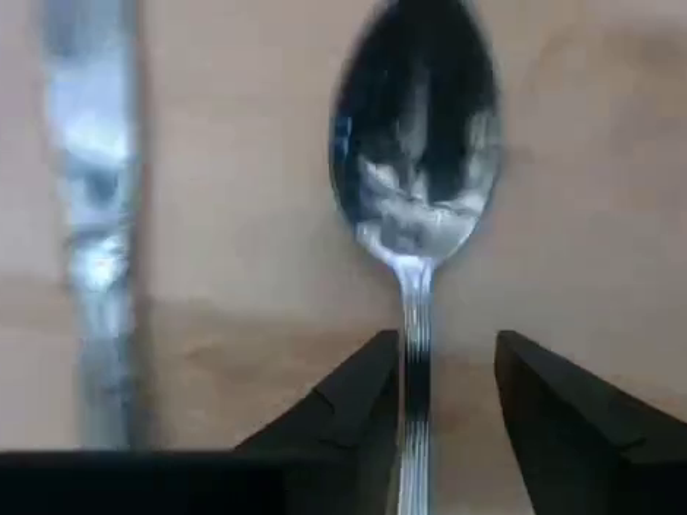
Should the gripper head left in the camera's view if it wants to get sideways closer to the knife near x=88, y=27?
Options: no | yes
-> yes
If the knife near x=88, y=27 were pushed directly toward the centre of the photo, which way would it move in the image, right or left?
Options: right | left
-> right
